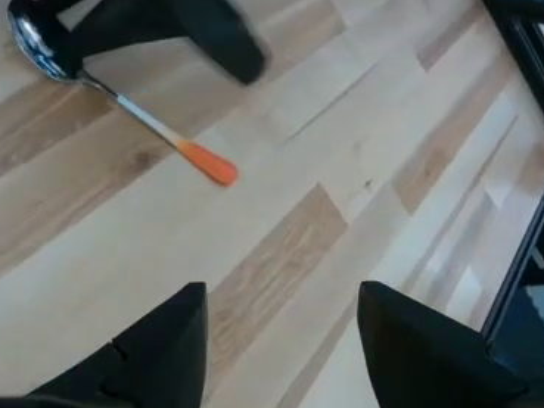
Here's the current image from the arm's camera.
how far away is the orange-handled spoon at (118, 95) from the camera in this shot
Depth: 0.303 meters.
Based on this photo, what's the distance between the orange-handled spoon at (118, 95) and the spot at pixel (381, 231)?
The distance is about 0.251 meters.
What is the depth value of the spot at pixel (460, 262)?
Somewhere near 0.495 meters.
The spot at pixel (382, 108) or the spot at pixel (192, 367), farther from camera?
Probably the spot at pixel (382, 108).
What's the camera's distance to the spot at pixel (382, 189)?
Close to 0.445 meters.
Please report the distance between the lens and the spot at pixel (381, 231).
0.430 meters or so.
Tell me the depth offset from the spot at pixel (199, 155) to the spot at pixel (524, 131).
by 0.320 meters
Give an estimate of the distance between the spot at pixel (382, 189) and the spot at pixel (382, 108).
Around 0.084 meters.
